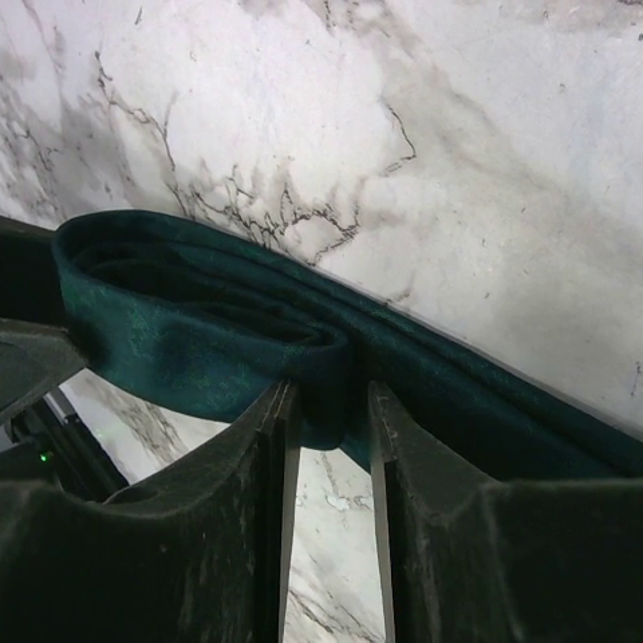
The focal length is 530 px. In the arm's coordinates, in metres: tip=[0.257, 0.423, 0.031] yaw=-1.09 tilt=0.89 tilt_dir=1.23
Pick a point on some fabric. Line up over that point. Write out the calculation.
Fabric: at (192, 315)
Going straight down, the gripper lands at: (331, 394)
Error right in the image ≈ -0.031 m
Error up in the image ≈ 0.023 m
Image right, in the arm's axes = (cos(yaw), sin(yaw)) = (cos(-1.09), sin(-1.09)) = (0.462, -0.887)
Image up, in the arm's axes = (-sin(yaw), cos(yaw)) = (0.887, 0.462)
Move = error right × image right + error up × image up = -0.031 × (0.462, -0.887) + 0.023 × (0.887, 0.462) = (0.006, 0.038) m
Goal = tip + move = (0.257, 0.423) + (0.006, 0.038) = (0.263, 0.461) m
Distance to move = √(0.006² + 0.038²) = 0.038 m
Lined up to begin with (within 0.02 m)? 0.038 ≥ 0.02, so no
